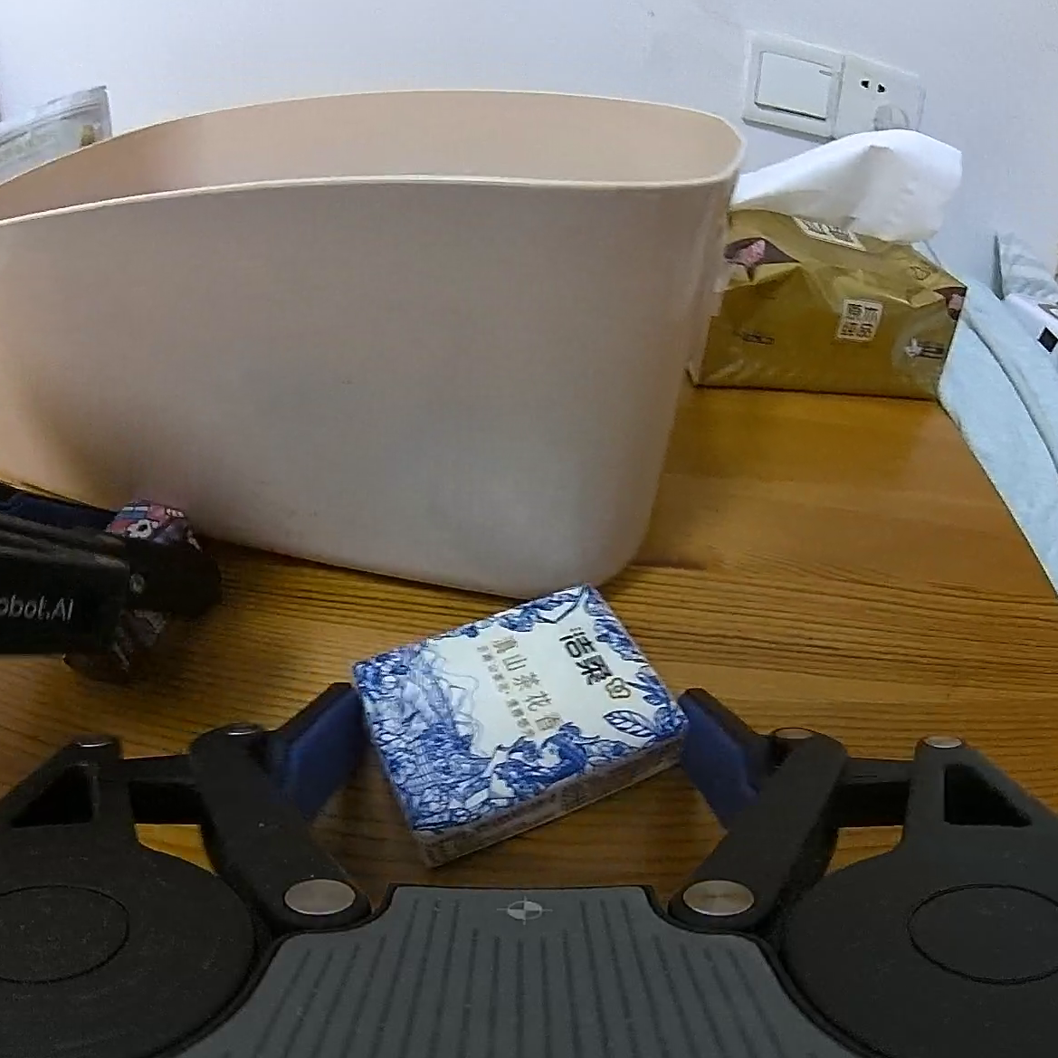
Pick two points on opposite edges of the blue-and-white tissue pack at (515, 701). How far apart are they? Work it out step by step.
Real span: about 4.4 cm
Edge pixels: (482, 619), (562, 815)
Span in the image = sqrt((562 - 482)^2 + (815 - 619)^2) = 212 px
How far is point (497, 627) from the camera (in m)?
0.143
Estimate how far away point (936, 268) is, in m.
0.264
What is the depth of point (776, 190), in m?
0.267
